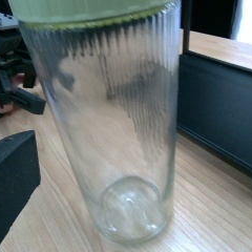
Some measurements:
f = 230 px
- How much depth separates the jar near [115, 120] from the point at [234, 51]?
A. 373 mm
B. 790 mm
- A
- The point at [29, 44] is how far from the camera?
A. 40 mm
B. 64 mm
C. 25 mm
D. 102 mm
- D
- Checking: how far is the jar near [115, 120] from the point at [226, 113]?
A. 131 mm
B. 237 mm
- B
- Compare the point at [28, 32] with the point at [123, 242]: which one is closer to the camera?
A. the point at [28, 32]
B. the point at [123, 242]
- A
- Range to the point at [251, 217]?
A. 106 mm
B. 397 mm
C. 206 mm
- C
